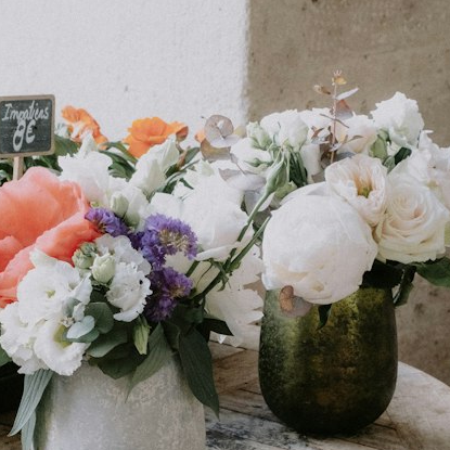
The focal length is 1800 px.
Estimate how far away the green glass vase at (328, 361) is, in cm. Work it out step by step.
Endpoints: (360, 287), (360, 433)
Physical size ≈ 15.7 cm
Size in the image = 433 - 287 = 146 px
Distance = focal length * physical size / size in the image = 1800 * 15.7 / 146 = 193.6 cm
